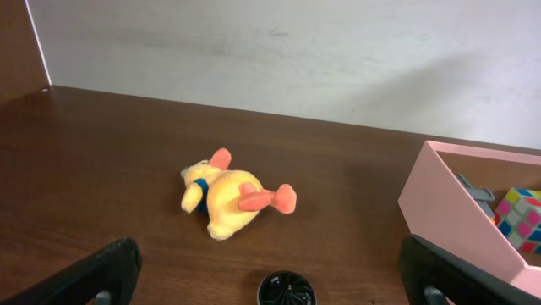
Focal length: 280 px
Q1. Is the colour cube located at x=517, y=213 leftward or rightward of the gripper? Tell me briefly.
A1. Right for the colour cube located at x=517, y=213.

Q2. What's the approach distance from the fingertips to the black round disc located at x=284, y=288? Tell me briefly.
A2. About 9.4 centimetres along the axis.

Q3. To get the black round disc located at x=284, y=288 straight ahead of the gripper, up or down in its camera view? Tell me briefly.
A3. Down, toward the black round disc located at x=284, y=288.

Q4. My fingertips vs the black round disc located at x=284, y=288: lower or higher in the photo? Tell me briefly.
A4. The fingertips are higher in the photo.

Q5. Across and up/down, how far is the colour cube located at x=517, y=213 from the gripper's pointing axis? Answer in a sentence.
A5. Go 30.3 centimetres right and 13.9 centimetres down.

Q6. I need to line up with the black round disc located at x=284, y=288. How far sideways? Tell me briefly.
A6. Something like 1.4 centimetres right.

